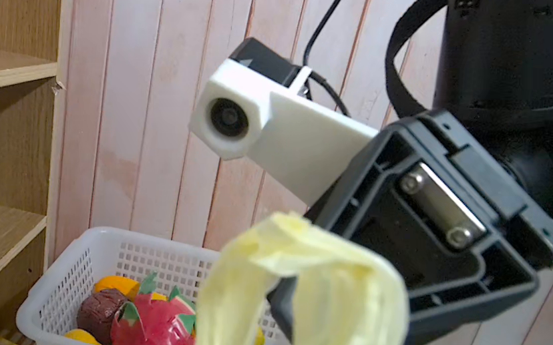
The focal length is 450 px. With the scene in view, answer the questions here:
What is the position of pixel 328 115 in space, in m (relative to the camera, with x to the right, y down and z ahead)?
(0.019, -0.021, 0.204)

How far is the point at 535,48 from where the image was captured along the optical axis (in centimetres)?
22.1

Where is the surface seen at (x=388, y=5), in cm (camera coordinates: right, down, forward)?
(12.9, -19.3, 64.5)

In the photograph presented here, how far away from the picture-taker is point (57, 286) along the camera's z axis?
46.3cm

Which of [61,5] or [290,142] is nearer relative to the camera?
[290,142]

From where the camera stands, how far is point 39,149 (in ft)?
1.39

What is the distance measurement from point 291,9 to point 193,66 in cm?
14.5

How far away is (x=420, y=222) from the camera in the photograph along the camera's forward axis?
0.17 m

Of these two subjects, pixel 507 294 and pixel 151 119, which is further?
pixel 151 119

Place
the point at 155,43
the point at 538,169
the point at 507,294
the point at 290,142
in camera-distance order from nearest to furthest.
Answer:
the point at 507,294, the point at 290,142, the point at 538,169, the point at 155,43

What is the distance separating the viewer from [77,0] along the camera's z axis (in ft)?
1.98

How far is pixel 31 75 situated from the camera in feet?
1.15

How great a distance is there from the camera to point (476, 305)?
15.1 cm

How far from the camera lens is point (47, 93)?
41.0cm

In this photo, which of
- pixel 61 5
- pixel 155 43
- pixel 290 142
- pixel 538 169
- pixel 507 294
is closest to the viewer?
pixel 507 294

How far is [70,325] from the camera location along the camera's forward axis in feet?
1.60

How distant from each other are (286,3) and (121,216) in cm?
37.1

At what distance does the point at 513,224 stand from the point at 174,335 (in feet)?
1.19

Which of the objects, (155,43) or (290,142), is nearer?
(290,142)

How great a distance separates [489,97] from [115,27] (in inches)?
20.68

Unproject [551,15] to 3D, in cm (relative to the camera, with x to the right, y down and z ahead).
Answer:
(10.3, -5.6, 21.6)

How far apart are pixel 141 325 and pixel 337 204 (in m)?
0.35

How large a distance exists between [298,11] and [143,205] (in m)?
0.34
